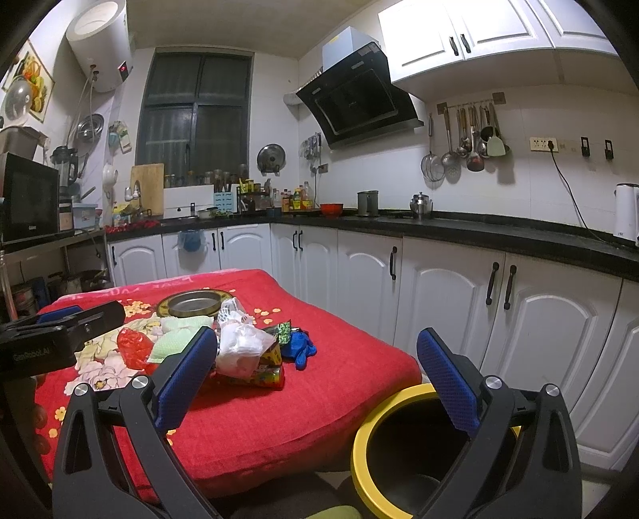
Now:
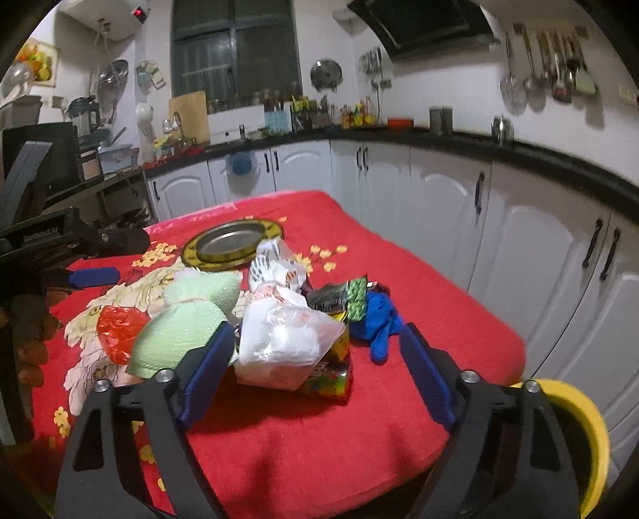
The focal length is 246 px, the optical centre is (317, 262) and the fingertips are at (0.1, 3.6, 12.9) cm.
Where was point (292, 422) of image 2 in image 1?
[249, 400]
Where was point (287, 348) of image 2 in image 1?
[246, 345]
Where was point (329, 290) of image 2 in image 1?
[267, 329]
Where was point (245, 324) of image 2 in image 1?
[222, 334]
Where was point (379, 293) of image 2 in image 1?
[300, 332]
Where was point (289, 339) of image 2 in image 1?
[247, 341]
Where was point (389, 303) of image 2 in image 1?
[306, 337]
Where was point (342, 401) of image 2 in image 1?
[279, 387]
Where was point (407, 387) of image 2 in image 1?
[321, 381]
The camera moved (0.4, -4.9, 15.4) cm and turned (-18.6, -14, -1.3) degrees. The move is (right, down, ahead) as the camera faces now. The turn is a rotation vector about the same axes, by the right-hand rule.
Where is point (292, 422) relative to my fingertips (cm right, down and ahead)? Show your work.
Same point in image 1: (249, 400)
Lens distortion: large, but it mostly cancels out here
Without the rotation = (249, 400) rotated by (18.6, 14, 1.3) degrees = (313, 305)
Parallax in y = 305 - 422 = -117 px
Pixels from centre = 305 - 262 = 43 px
Depth = (focal length * move down - pixels from centre * move ahead) / parallax = (246 * (-4.9) - 43 * 15.4) / (-117) = (-1205.4 - 662.2) / (-117) = -1867.6 / (-117) = 16.0 cm
Right of the camera ≈ -1.9 cm
Down from the camera ≈ 12.5 cm
From the fingertips = (right, down, depth) - fingertips = (-1.9, 12.5, 16.0) - (0.1, 3.6, 12.9) = (-2.0, 8.9, 3.1) cm
Between the fingers? no
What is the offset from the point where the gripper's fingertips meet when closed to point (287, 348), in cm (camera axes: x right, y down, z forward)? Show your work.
Same point in image 1: (246, 345)
Lens distortion: small
Without the rotation = (246, 345) rotated by (18.6, 14, 1.3) degrees = (310, 260)
Parallax in y = 260 - 348 = -88 px
Pixels from centre = 260 - 262 = -2 px
Depth = (focal length * move down - pixels from centre * move ahead) / parallax = (246 * (-4.9) - (-2) * 15.4) / (-88) = (-1205.4 - (-30.8)) / (-88) = -1174.6 / (-88) = 13.3 cm
Right of the camera ≈ -1.7 cm
Down from the camera ≈ 5.0 cm
From the fingertips = (right, down, depth) - fingertips = (-1.7, 5.0, 13.3) - (0.1, 3.6, 12.9) = (-1.8, 1.4, 0.4) cm
Between the fingers? maybe
